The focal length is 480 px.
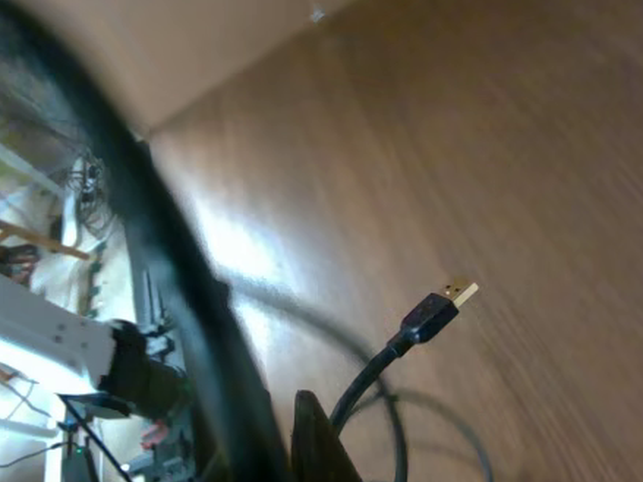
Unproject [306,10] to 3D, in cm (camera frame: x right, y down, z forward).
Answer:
(-2.6, -39.1, 80.7)

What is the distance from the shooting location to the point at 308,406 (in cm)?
8.3

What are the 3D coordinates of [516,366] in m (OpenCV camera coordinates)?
(0.174, 0.114, 0.441)

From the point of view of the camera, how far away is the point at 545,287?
464 millimetres

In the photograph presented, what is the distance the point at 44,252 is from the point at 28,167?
41.8 centimetres

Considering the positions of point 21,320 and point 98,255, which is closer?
point 21,320

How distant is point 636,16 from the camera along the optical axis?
0.57 meters

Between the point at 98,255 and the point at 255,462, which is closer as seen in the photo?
the point at 255,462

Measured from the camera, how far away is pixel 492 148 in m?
0.56

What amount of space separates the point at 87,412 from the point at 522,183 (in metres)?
0.50

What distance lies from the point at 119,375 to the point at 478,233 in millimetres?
391

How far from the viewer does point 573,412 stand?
40.6 cm

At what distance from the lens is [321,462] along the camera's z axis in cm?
6.5

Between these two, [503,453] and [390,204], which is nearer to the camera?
[503,453]

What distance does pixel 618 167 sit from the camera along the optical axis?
1.618 ft

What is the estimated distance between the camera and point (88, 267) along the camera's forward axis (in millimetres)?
2024

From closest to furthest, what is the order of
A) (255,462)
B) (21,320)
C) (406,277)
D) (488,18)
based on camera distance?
1. (255,462)
2. (21,320)
3. (406,277)
4. (488,18)

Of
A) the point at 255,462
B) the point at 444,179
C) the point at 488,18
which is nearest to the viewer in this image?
the point at 255,462

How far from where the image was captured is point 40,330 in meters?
0.36

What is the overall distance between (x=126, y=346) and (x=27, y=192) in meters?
2.31

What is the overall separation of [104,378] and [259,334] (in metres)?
0.20

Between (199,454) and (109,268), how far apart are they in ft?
5.49

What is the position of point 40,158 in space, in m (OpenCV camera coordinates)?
(-1.418, -0.414, 2.287)
